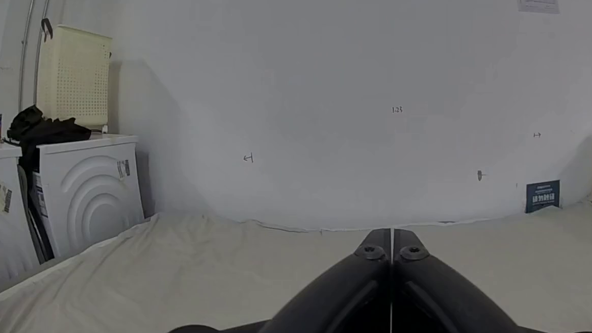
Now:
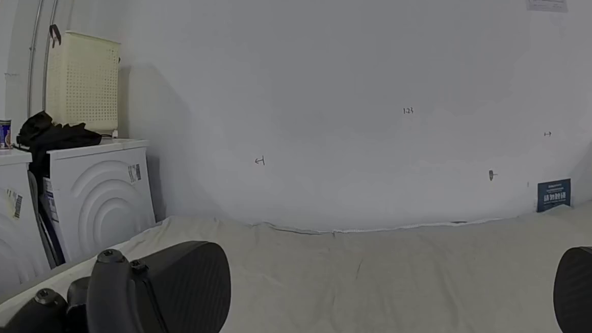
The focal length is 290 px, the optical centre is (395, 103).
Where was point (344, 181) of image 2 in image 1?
[332, 179]
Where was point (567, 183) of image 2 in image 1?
[556, 184]
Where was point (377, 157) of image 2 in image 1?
[365, 156]
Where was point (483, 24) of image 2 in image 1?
[474, 25]
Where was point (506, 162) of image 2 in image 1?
[494, 162]
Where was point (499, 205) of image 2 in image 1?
[488, 205]
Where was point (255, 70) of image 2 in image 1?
[245, 67]
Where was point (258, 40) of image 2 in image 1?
[248, 37]
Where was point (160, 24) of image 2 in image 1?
[152, 20]
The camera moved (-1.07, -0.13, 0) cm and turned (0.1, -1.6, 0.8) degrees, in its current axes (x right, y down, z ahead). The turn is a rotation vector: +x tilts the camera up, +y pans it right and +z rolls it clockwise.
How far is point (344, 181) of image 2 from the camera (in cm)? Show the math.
Same point in image 1: (332, 179)
Lens distortion: small
Without the rotation = (332, 179) rotated by (-0.1, 1.6, -0.8) degrees = (341, 180)
Disparity in x = 341 − 344 = -3 px, too small to triangulate
Estimated depth ≈ 113.8 cm
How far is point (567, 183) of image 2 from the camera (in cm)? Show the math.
Same point in image 1: (556, 184)
Lens distortion: too large to triangulate
Estimated depth ≈ 113.7 cm
